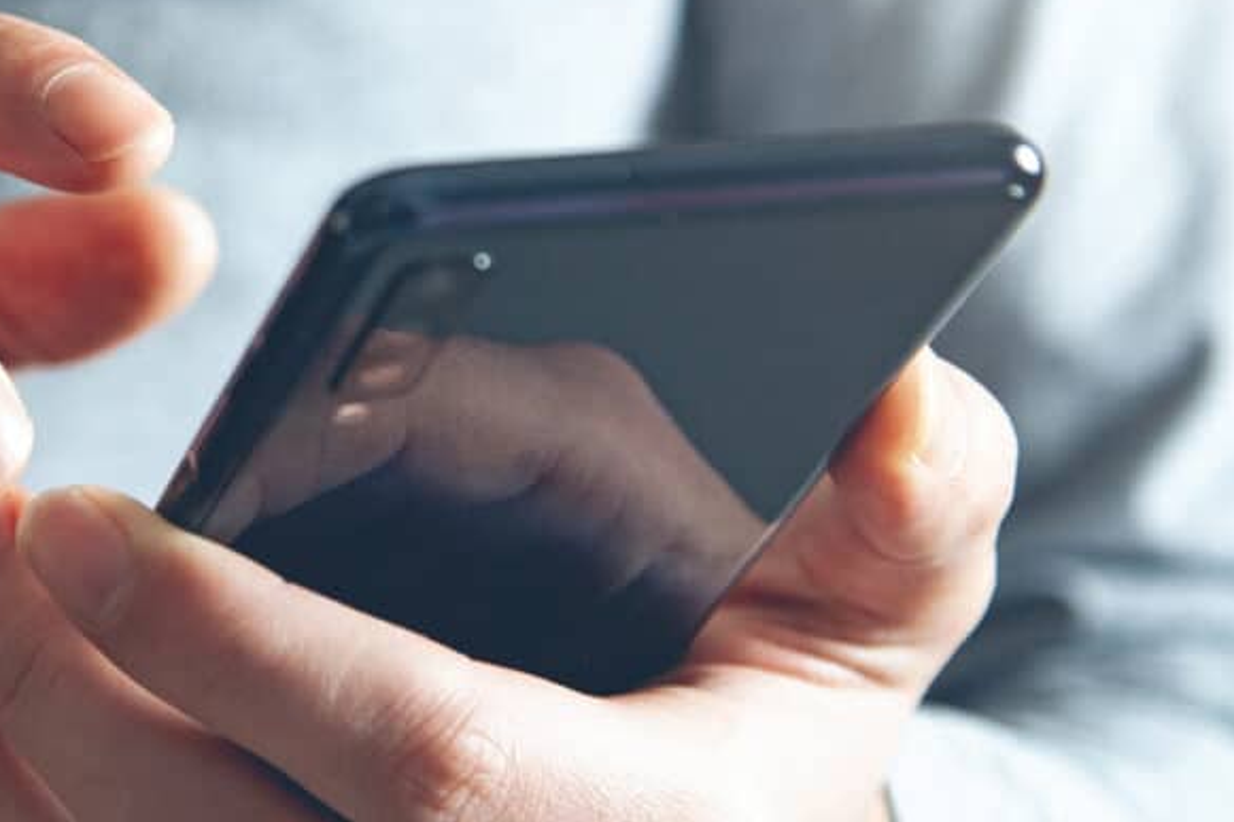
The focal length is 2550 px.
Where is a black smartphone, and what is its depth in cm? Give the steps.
Position in the image: (587, 379)
Opposite edges: (192, 527), (1041, 177)
Span in pixels = sqrt((1041 - 192)^2 + (527 - 177)^2) = 918 px
Real span: about 10.5 cm
Depth = focal length * real span / span in pixels = 2550 * 10.5 / 918 = 29.2 cm
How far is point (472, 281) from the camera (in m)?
0.272
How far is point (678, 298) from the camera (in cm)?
28.5
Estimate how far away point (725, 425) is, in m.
0.306
